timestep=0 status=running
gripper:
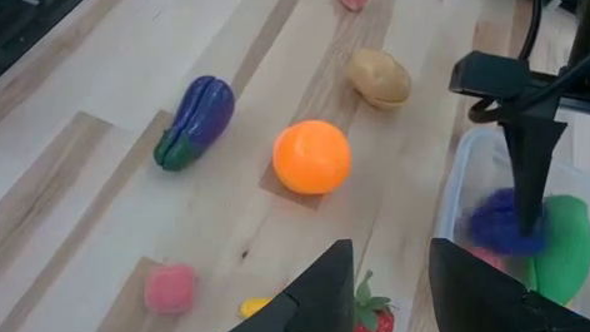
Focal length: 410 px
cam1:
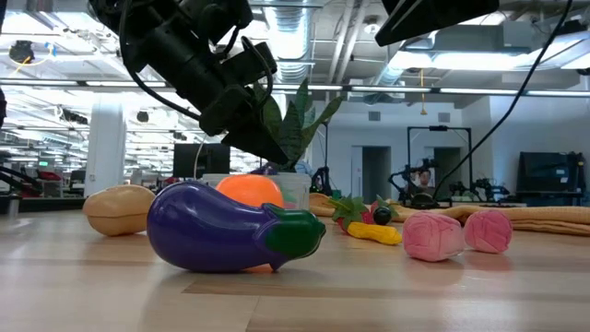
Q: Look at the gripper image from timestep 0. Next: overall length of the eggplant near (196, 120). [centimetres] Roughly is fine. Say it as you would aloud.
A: Seven centimetres
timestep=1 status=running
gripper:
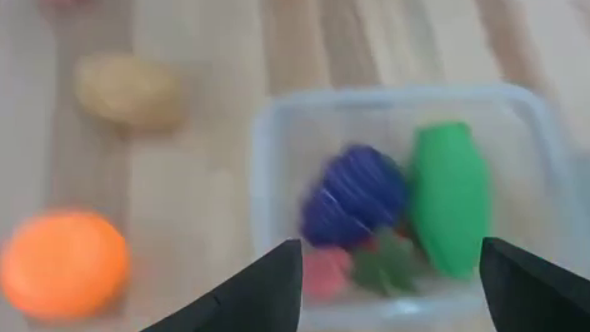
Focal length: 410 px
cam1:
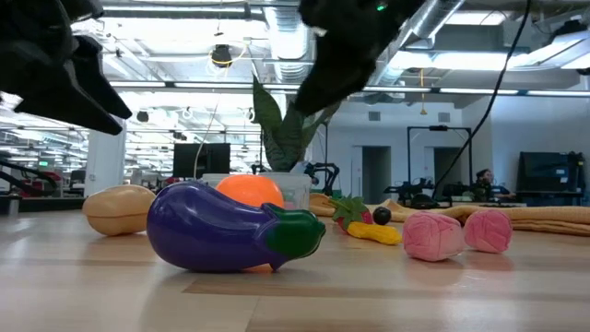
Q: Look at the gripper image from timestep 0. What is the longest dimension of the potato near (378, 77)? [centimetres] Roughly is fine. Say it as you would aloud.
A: Six centimetres
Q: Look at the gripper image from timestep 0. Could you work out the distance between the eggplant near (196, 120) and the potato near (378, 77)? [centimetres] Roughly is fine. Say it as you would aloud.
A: Fifteen centimetres
